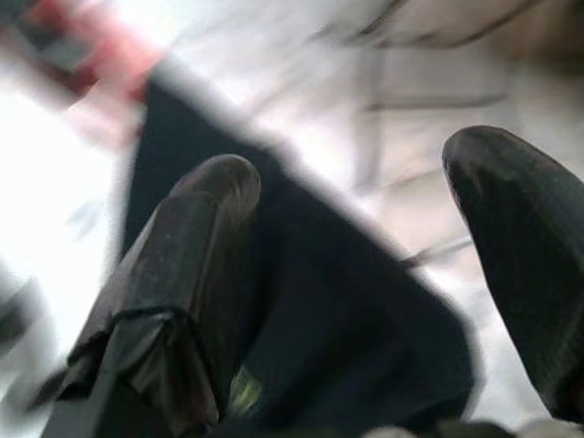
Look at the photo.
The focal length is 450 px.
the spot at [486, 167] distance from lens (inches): 3.1
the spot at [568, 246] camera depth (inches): 2.3
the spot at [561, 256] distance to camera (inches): 2.4
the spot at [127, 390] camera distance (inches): 2.8
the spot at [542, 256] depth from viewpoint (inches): 2.5
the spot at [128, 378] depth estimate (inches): 2.8
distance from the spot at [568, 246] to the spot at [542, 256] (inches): 0.2
